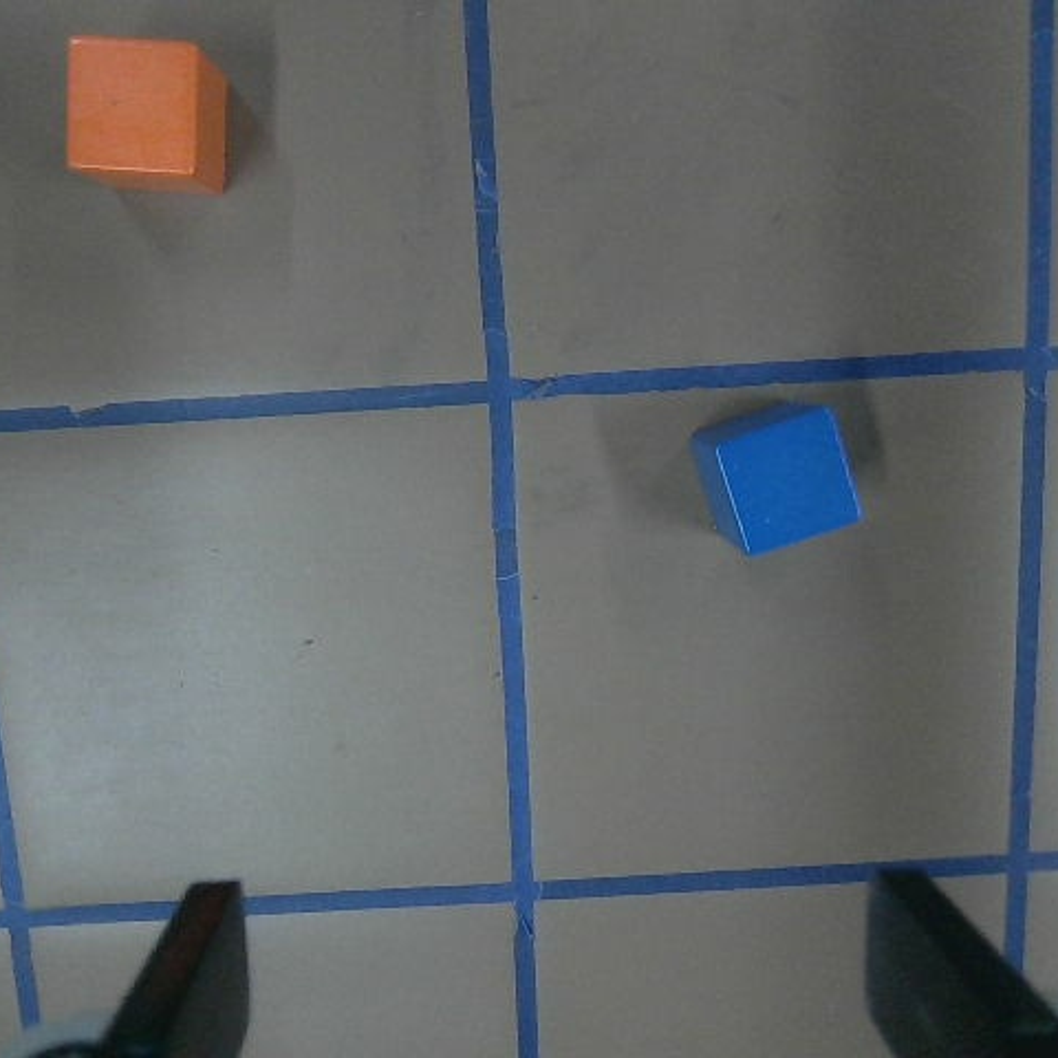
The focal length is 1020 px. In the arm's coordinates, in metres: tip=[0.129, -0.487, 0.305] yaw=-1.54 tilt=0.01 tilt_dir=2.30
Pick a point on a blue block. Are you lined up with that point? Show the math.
Blue block: pixel (774, 474)
Spot straight below the gripper: (510, 587)
Gap right in the image ≈ 0.106 m
Gap up in the image ≈ 0.053 m
Image right, in the arm's axes = (cos(yaw), sin(yaw)) = (cos(-1.54), sin(-1.54)) = (0.031, -1.000)
Image up, in the arm's axes = (-sin(yaw), cos(yaw)) = (1.000, 0.031)
Move = gap right × image right + gap up × image up = 0.106 × (0.031, -1.000) + 0.053 × (1.000, 0.031) = (0.056, -0.104) m
Goal = tip + move = (0.129, -0.487) + (0.056, -0.104) = (0.185, -0.591) m
Distance to move = √(0.056² + (-0.104)²) = 0.118 m
Lined up (within 0.02 m)? 0.118 ≥ 0.02, so no
